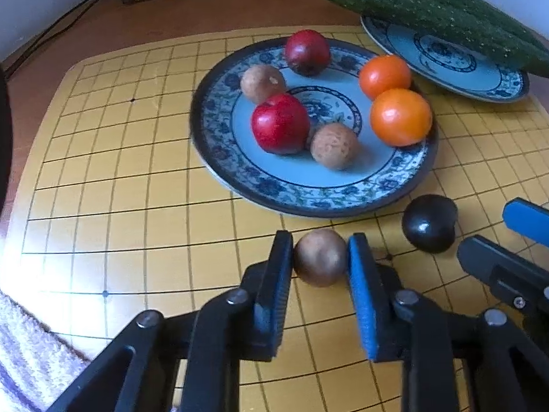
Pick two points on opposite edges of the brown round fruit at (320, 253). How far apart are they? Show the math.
Physical size ≈ 2.3 cm
Endpoints: (320, 228), (320, 287)
Size in the image = 287 - 228 = 59 px
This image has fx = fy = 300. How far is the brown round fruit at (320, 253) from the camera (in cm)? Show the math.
Distance from the camera = focal length · physical size / size in the image = 300 · 2.3 / 59 = 11.7 cm
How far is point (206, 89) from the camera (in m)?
0.168
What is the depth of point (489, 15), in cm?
22.9
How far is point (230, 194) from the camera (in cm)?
14.5
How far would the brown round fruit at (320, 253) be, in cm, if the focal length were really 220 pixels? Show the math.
Distance from the camera = focal length · physical size / size in the image = 220 · 2.3 / 59 = 8.6 cm
